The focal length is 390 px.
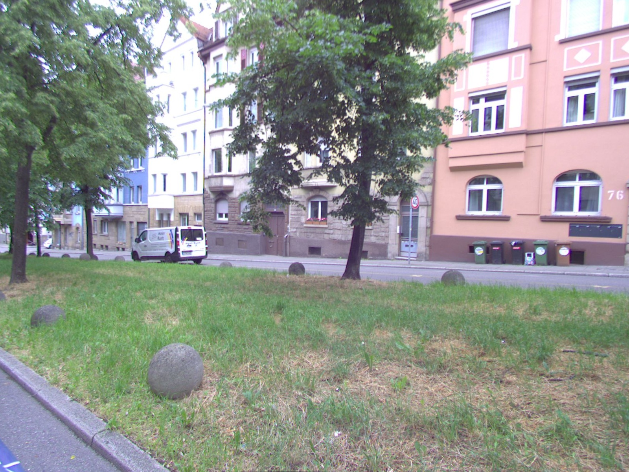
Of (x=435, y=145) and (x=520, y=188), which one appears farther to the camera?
(x=520, y=188)

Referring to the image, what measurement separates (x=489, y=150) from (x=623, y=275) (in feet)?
21.6

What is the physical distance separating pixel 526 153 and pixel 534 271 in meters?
4.98

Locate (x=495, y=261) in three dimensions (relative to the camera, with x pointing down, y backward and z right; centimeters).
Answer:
(98, -1617, 721)

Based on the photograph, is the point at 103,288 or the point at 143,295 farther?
the point at 103,288

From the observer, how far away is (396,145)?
25.9 feet

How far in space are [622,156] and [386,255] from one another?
9.68 m

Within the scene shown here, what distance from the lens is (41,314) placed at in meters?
6.58

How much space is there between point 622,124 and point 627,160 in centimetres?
126

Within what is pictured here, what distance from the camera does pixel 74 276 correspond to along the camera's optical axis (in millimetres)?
11885

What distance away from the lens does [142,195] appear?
3573cm

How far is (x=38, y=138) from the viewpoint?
777 centimetres

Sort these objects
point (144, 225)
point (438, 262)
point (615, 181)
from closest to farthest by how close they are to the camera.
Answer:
point (615, 181)
point (438, 262)
point (144, 225)

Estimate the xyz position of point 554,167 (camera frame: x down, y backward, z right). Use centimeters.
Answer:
(-251, -1540, 903)

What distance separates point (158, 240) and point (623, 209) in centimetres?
1955

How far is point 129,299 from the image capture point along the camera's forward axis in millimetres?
7462

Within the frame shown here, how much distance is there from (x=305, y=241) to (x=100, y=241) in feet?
96.7

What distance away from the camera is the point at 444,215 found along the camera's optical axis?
1806cm

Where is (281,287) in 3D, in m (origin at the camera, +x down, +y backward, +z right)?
(1.03, -7.99, -0.68)

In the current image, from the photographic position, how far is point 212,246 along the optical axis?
1944 cm

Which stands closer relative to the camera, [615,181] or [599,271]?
[599,271]

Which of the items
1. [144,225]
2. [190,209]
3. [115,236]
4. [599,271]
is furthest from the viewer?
[115,236]

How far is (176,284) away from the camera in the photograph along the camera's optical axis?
28.7ft
